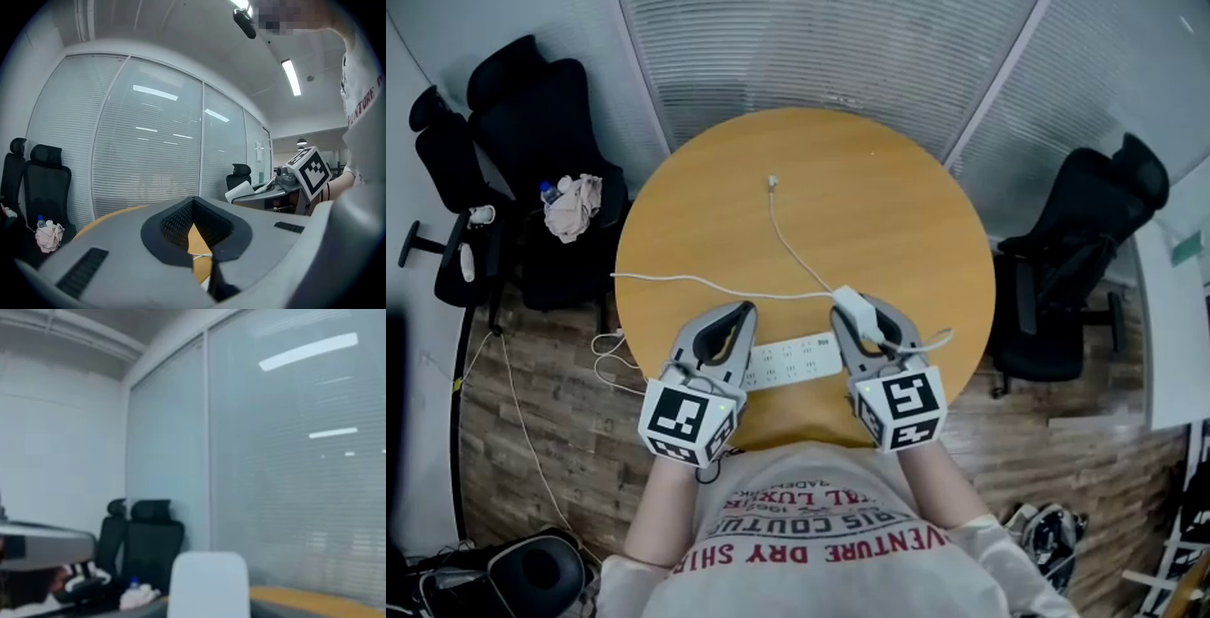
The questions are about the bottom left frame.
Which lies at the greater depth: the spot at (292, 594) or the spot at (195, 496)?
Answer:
The spot at (195, 496)
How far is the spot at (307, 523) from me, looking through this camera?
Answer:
66.7 cm
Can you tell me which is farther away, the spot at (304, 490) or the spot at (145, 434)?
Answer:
The spot at (145, 434)
